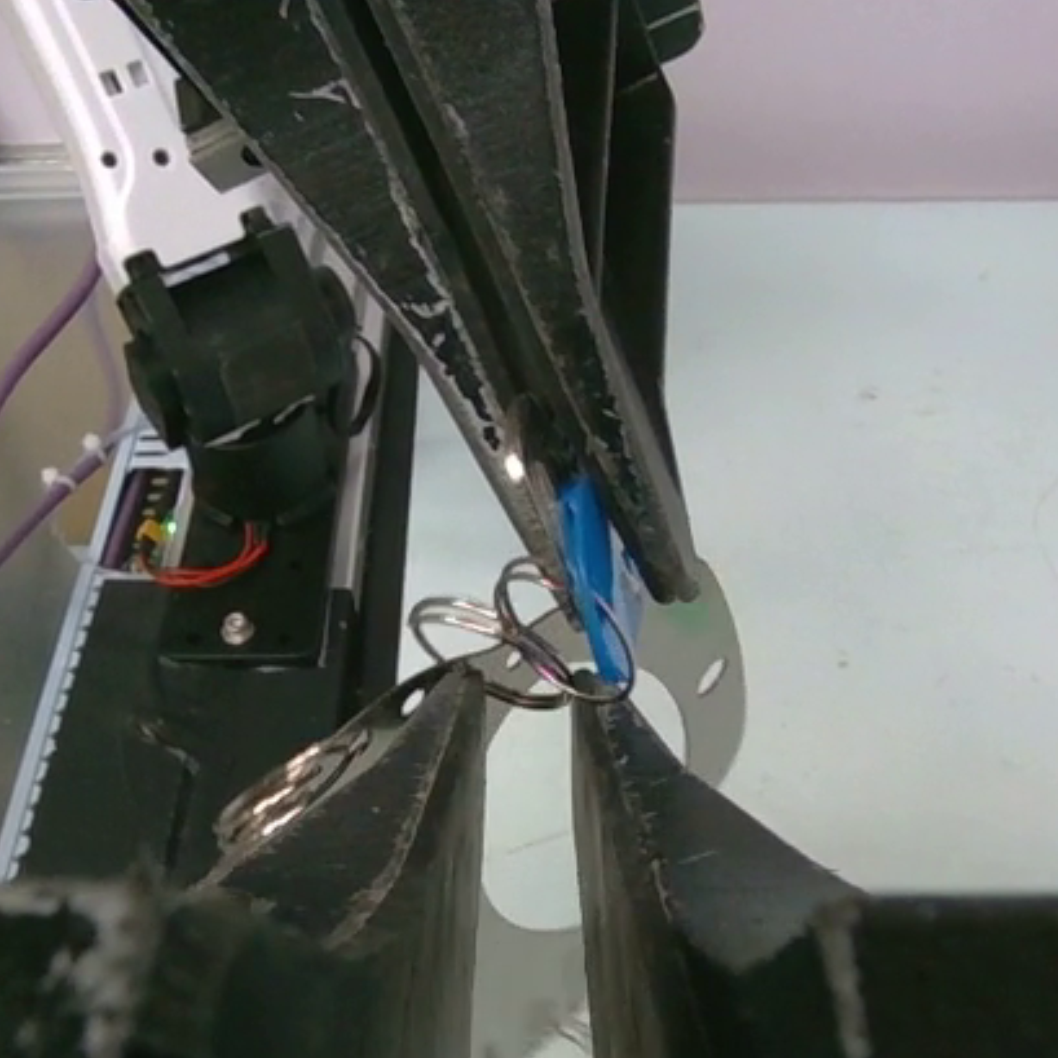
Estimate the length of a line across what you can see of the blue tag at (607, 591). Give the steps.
Actual span: about 2.3 cm
Edges: (581, 480), (628, 679)
Span in the image = sqrt((628 - 581)^2 + (679 - 480)^2) = 204 px
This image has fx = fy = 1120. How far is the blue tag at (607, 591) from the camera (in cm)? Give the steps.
Depth = focal length * actual span / span in the image = 1120 * 2.3 / 204 = 12.6 cm
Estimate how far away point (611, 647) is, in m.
0.126
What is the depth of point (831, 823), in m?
0.443
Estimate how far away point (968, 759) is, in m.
0.459
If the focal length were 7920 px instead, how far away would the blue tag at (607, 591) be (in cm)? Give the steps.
Depth = focal length * actual span / span in the image = 7920 * 2.3 / 204 = 89.3 cm
